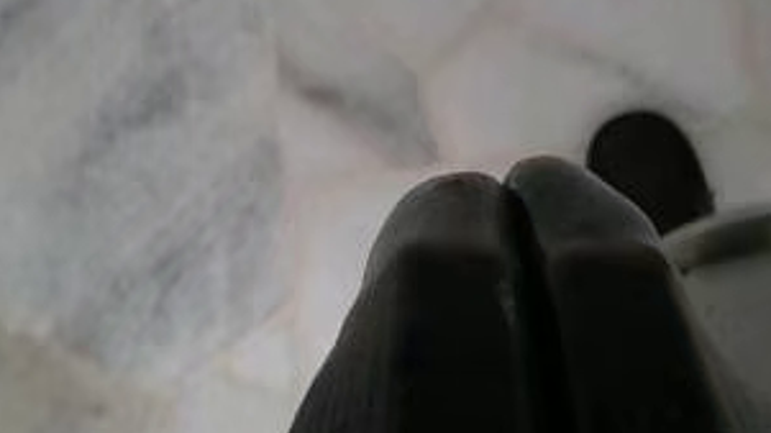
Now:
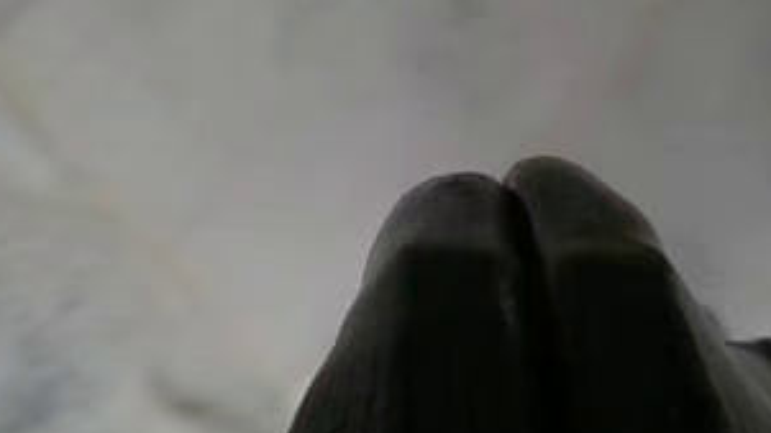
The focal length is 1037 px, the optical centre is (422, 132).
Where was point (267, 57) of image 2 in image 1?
out of view
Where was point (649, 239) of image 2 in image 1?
on the gripper
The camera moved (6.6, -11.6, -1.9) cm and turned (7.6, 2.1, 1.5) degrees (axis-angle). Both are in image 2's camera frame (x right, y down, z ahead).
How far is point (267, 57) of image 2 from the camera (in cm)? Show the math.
Match in image 1: out of view, so can't triangulate
Estimated depth ≈ 69.6 cm
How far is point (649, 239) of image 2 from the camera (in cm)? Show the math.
Match in image 1: it moves with the camera, so can't triangulate
Estimated depth ≈ 8.0 cm
